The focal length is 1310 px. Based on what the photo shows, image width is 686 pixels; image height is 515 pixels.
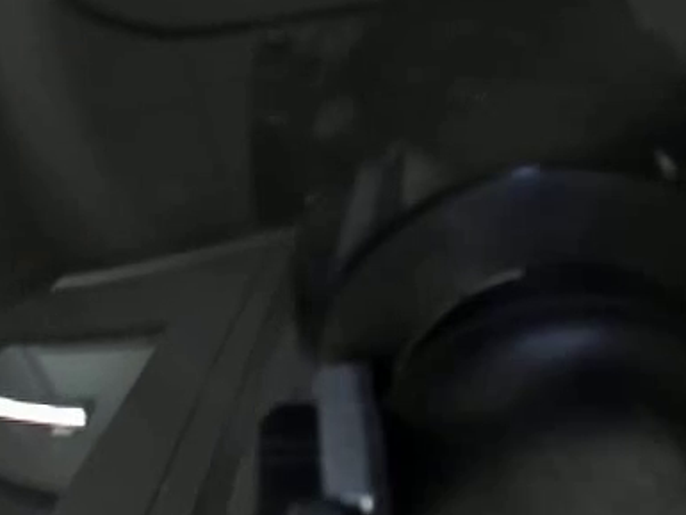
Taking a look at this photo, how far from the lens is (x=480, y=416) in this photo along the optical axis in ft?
0.51

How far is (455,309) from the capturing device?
0.16m

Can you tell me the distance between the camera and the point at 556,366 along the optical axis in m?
0.15

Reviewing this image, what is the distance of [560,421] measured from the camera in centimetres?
15.3

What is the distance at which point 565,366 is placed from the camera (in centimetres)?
15.4

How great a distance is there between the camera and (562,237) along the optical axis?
0.17 m

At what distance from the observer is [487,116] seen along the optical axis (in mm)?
279

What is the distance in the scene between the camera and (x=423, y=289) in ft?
0.55

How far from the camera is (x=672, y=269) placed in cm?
17.0
